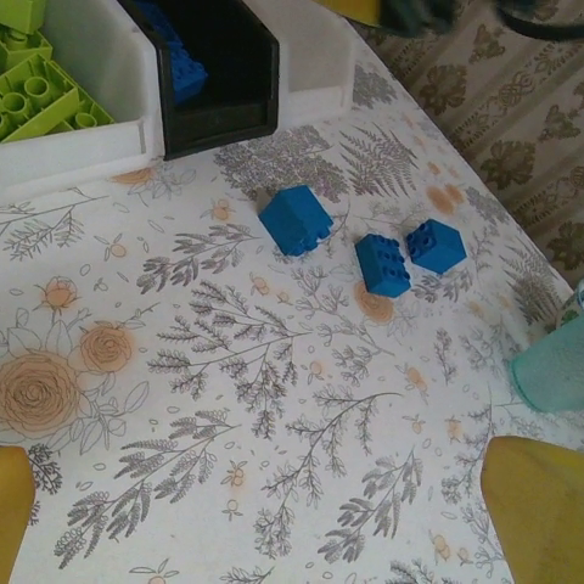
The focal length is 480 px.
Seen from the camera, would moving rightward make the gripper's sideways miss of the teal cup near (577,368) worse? no
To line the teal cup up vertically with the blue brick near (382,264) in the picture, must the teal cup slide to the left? yes
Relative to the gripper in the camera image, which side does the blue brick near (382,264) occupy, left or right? right
